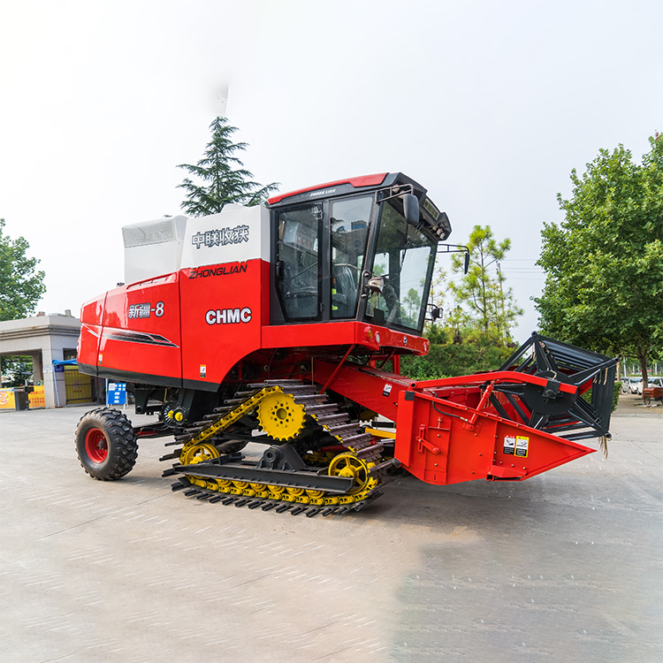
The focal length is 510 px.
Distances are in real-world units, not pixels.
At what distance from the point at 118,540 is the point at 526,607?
3.38 m

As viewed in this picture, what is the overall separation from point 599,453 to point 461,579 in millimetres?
6360

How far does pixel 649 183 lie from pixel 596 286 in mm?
4271

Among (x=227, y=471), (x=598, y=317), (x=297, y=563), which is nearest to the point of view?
(x=297, y=563)

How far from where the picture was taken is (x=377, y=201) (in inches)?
202

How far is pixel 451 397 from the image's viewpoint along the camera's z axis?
5430 mm

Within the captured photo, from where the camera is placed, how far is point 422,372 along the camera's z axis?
62.1 ft

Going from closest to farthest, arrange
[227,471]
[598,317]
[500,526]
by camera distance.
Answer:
[500,526] → [227,471] → [598,317]

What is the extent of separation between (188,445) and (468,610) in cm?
391

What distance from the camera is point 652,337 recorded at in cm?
1670

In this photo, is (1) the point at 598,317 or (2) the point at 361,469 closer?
(2) the point at 361,469

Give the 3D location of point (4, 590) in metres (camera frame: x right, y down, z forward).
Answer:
(-2.27, 1.80, 3.52)

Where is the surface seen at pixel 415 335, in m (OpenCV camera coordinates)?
(1.08, 0.05, 6.54)

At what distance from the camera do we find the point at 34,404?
24.6 m

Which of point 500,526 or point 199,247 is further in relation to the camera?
point 199,247

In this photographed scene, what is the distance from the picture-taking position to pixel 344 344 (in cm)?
519

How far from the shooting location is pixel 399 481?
6602 mm

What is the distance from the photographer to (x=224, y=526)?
15.8 feet

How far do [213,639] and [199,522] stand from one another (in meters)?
2.22

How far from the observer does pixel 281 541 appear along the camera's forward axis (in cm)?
438

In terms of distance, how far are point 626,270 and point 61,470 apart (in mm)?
17622

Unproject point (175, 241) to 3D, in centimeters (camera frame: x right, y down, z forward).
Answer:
(-201, -116, 654)
